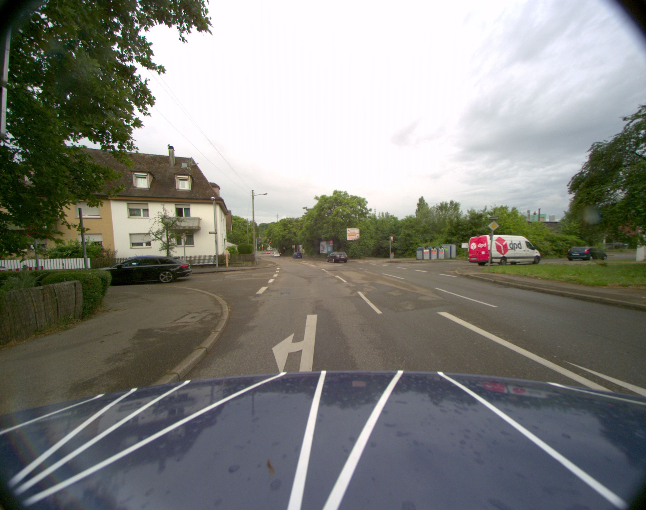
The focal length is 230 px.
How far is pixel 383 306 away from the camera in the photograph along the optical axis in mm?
6871

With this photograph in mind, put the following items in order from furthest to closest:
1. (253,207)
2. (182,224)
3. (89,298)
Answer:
(253,207) → (182,224) → (89,298)

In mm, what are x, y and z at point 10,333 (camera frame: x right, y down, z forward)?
(-5105, 1238, 3689)

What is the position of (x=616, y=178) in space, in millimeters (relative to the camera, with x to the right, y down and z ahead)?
(13673, -3674, 10599)

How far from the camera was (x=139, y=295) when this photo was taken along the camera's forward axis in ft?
28.4

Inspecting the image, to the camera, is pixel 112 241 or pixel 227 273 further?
pixel 112 241

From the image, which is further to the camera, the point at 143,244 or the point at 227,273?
the point at 143,244

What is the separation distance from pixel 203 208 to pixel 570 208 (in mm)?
28300

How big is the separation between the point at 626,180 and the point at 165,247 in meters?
32.4

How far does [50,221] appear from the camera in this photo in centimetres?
528

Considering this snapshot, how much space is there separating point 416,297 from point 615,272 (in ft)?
32.5

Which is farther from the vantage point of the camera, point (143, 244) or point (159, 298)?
point (143, 244)

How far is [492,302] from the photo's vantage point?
7284 mm

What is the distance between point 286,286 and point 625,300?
11299mm

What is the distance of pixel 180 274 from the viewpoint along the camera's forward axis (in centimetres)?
1258

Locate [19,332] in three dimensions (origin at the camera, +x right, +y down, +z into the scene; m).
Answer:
(-5.11, 1.25, 3.81)

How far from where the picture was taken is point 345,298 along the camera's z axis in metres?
8.00

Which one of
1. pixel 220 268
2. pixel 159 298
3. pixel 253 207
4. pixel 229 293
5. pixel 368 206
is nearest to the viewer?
pixel 159 298

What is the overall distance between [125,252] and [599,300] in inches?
1202

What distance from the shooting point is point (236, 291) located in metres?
10.1

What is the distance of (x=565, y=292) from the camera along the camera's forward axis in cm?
791

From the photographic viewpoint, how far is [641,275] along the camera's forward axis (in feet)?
28.3

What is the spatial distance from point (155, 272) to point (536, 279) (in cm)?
1871
